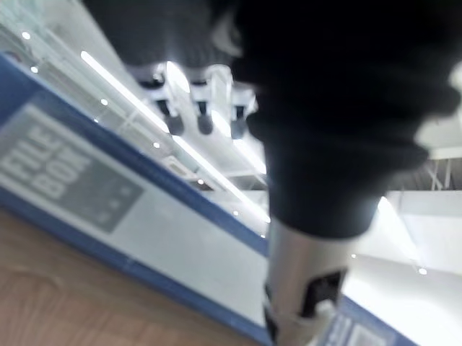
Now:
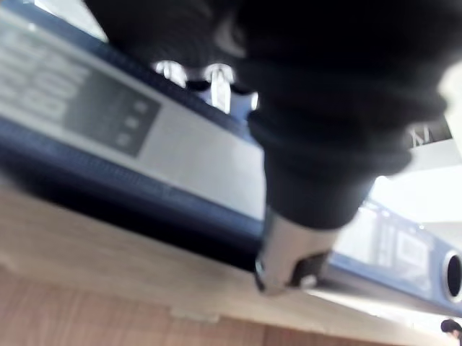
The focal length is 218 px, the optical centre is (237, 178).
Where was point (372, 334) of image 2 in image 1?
out of view
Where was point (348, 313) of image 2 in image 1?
out of view
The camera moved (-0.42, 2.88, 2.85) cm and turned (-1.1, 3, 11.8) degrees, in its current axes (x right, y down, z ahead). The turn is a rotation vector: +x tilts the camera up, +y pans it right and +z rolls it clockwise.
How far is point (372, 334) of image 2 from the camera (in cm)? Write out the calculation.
In image 1: out of view, so can't triangulate
Depth by eye: about 15.6 cm
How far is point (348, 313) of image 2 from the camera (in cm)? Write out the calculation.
In image 1: out of view, so can't triangulate
Depth by eye: about 12.8 cm
